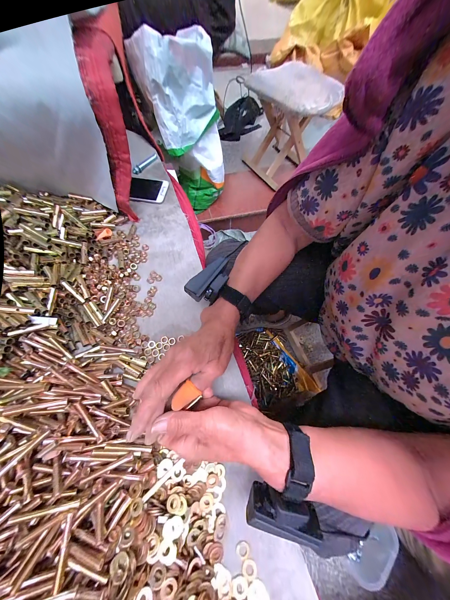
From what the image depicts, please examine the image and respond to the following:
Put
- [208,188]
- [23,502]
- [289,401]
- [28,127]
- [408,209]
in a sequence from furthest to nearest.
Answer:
[208,188] > [289,401] > [28,127] > [23,502] > [408,209]

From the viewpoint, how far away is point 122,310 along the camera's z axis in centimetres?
33.7

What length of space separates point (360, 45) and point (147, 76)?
1.391 m

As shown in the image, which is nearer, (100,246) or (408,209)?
(408,209)

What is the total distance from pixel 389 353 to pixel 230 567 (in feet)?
1.025

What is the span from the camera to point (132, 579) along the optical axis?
19.8cm

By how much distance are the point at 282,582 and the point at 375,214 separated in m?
0.430

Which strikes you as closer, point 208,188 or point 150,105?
point 150,105

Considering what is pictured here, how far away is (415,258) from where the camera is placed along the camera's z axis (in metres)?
0.182

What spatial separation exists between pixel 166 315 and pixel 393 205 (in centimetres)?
32.9

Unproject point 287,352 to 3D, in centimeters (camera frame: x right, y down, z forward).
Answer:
(23.7, 19.8, 72.8)

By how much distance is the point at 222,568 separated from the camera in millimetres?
221

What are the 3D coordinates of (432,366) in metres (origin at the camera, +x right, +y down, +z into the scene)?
(0.212, 0.068, 0.197)

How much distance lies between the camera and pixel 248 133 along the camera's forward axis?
109.8cm

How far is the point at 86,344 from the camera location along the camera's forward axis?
310 millimetres

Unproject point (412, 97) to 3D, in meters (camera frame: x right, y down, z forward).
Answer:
(0.143, -0.153, 0.146)

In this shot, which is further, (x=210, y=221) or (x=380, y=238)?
(x=210, y=221)

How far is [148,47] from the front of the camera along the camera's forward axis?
1.453 ft

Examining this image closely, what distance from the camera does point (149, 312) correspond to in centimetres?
34.4

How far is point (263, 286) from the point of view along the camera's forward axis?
302 mm

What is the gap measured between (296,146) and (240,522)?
1.193m

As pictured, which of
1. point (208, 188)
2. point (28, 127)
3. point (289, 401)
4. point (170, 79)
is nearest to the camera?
point (28, 127)

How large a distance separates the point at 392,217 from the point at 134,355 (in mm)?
371
